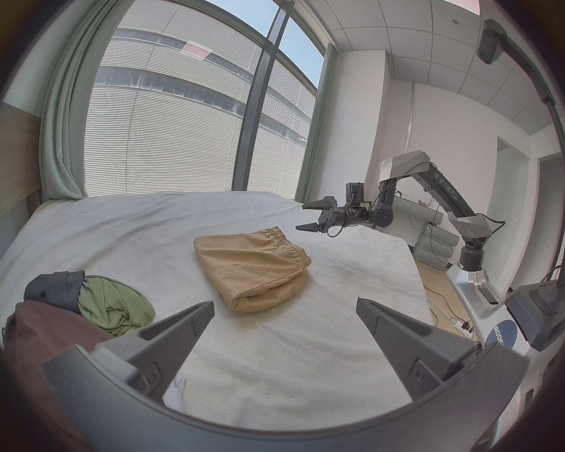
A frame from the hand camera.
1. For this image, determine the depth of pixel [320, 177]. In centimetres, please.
About 208.2 cm.
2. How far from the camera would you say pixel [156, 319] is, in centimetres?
About 17.4 cm.
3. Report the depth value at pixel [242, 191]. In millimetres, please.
About 1422 mm.
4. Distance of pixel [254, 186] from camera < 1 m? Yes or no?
No.
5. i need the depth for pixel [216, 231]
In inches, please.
About 20.0 in.
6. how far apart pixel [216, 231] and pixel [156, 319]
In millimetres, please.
About 359 mm.
